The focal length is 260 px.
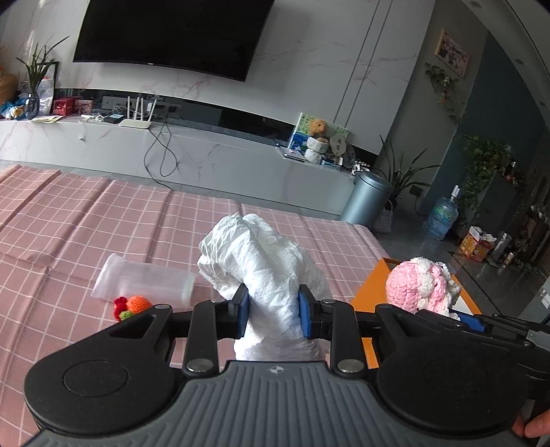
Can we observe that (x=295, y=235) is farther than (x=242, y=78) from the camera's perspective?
No

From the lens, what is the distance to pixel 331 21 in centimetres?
127.6

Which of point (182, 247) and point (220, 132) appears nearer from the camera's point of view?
point (182, 247)

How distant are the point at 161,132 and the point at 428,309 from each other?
4.965 feet

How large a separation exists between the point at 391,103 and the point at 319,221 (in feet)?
5.129

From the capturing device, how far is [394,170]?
1966 mm

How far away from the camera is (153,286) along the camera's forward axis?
320 mm

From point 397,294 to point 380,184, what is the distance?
1473 millimetres

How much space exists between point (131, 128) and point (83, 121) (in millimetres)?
376

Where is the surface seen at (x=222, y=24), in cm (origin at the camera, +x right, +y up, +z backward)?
(-31.7, 120.2, -111.6)

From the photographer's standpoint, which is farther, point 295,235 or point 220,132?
point 220,132

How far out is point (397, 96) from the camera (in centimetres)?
164.7

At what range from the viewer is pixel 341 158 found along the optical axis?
1.751 m

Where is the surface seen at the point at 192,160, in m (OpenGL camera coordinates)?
(-0.498, 0.414, -1.436)

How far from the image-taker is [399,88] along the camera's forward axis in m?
1.611

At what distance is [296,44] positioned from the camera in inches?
53.28

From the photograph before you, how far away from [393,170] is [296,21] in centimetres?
132.3

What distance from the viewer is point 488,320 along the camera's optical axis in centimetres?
16.0

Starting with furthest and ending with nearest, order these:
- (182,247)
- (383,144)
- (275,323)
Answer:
(383,144), (182,247), (275,323)

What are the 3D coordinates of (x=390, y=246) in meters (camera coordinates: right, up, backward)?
(0.812, -0.116, -1.703)

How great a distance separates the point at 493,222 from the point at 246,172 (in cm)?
290.3

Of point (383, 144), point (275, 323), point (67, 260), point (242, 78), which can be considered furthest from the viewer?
point (383, 144)

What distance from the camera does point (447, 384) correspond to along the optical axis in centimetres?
4.6
